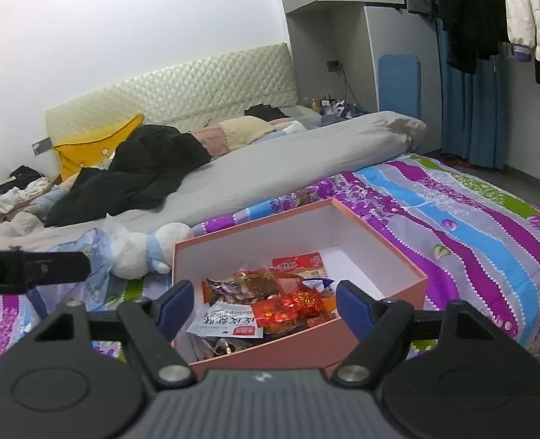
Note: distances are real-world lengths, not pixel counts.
straight-line distance point x=165, y=133 to point x=303, y=138	0.527 metres
camera-nearest of point x=280, y=156 and point x=120, y=226	point x=120, y=226
distance camera to point x=462, y=44	1.050 metres
